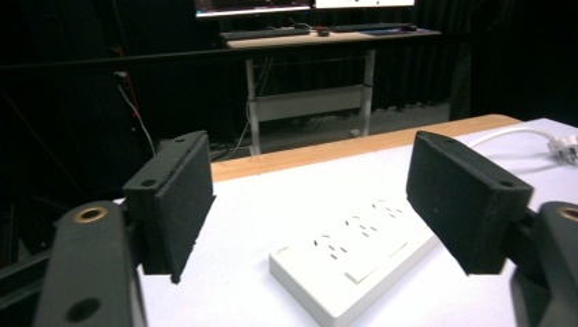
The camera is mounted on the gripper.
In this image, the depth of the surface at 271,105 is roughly 189 centimetres.
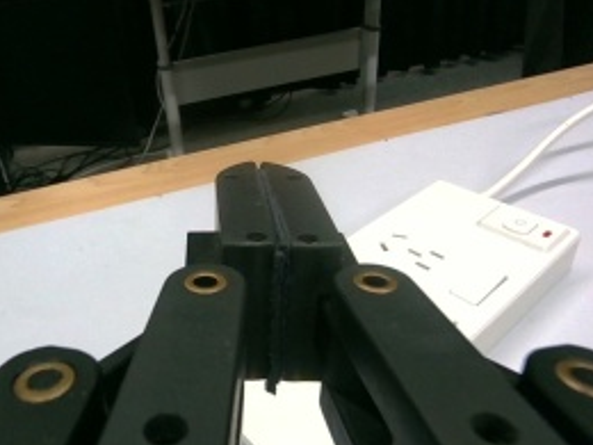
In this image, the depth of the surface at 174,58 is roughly 196 centimetres.
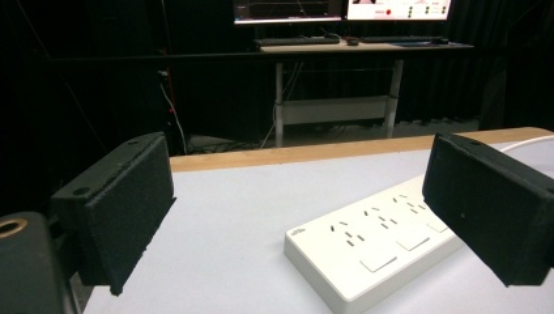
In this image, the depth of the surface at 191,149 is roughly 209 centimetres.
